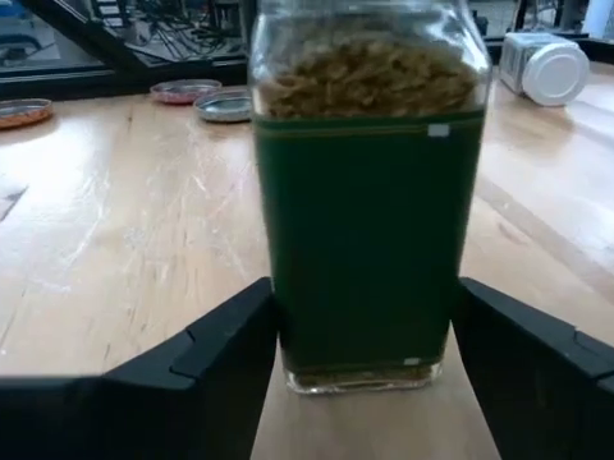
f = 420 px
After spinning the image a full circle, would the white-capped jar located at x=543, y=63 lie left or right of centre?
Right
If someone meant to list the green-lidded jar located at x=370, y=69 and the white-capped jar located at x=543, y=63 from right to left but mistakenly went left to right, which would they name first, the white-capped jar located at x=543, y=63 or the green-lidded jar located at x=370, y=69?
The green-lidded jar
